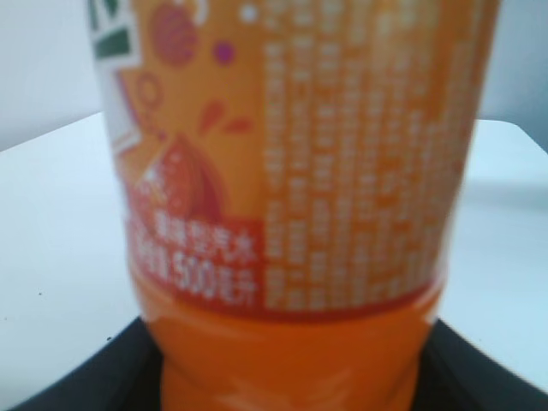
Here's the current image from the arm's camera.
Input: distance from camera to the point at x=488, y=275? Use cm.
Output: 18.7
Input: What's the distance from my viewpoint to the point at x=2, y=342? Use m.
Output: 0.153
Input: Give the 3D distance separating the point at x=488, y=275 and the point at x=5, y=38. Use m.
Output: 0.439
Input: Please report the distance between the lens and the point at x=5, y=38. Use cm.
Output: 39.3
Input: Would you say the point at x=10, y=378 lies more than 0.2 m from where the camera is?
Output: nope
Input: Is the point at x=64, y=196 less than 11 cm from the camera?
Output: nope
